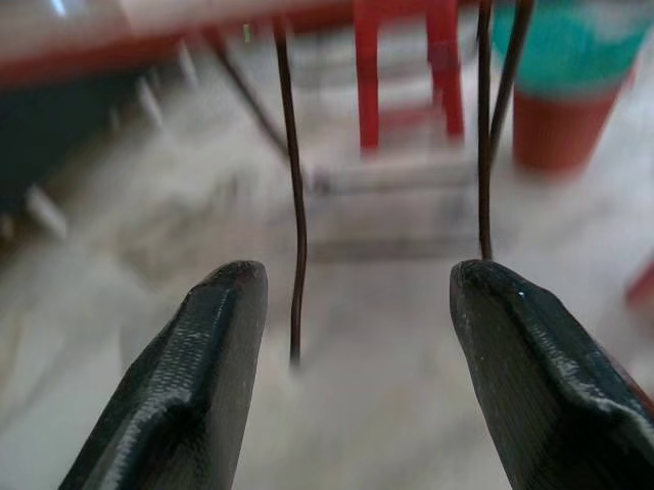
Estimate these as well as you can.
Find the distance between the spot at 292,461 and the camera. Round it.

78 centimeters

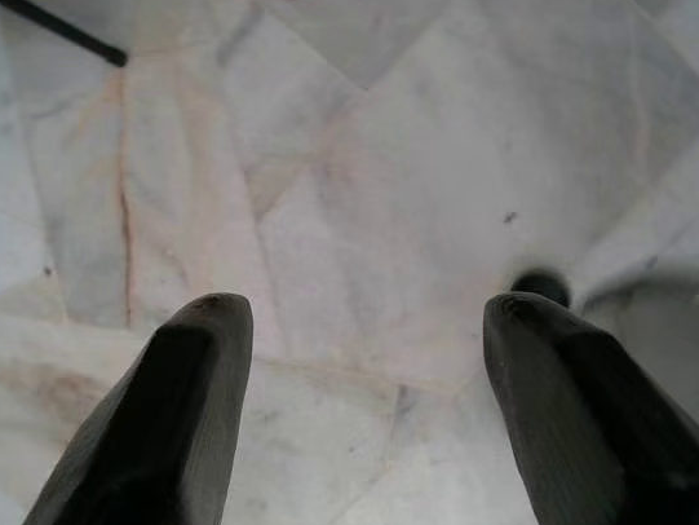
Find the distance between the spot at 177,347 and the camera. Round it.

7 centimeters

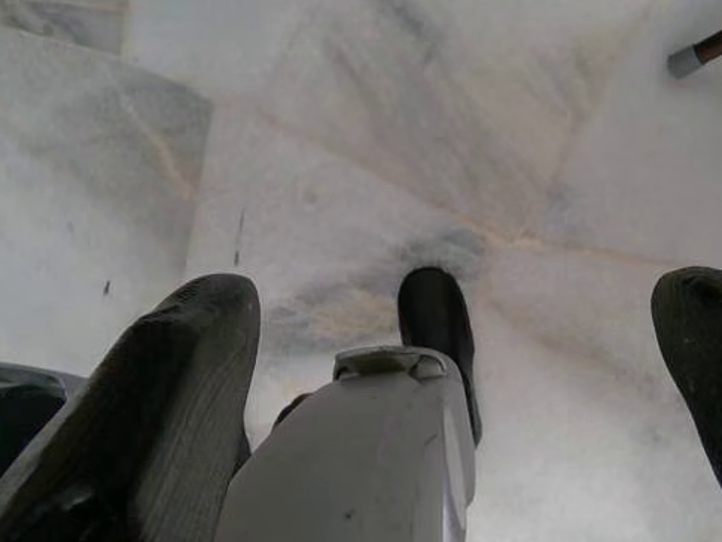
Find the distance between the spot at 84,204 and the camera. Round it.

73 centimeters

